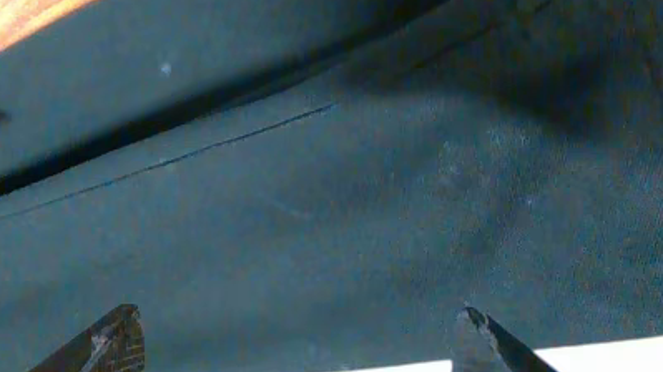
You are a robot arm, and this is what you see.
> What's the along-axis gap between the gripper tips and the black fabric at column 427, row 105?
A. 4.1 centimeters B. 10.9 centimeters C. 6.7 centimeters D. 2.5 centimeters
B
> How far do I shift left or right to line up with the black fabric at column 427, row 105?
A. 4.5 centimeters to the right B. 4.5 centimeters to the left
A
